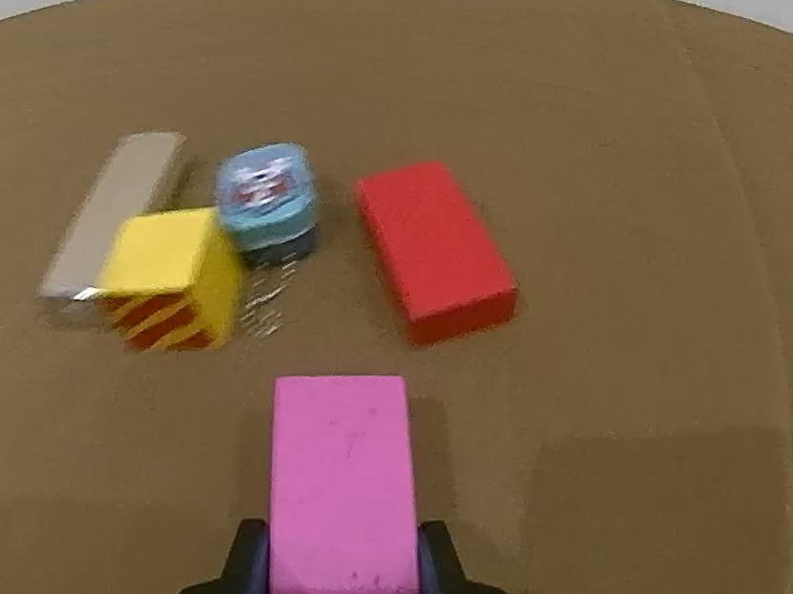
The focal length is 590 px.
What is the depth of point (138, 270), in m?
0.158
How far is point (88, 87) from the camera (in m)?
0.283
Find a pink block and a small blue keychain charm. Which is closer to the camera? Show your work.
Pink block: pixel (342, 479), depth ~ 12.2 cm
Small blue keychain charm: pixel (263, 194), depth ~ 17.4 cm
Compare the depths: 12.2 < 17.4
Closer: pink block
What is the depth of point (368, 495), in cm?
12.1
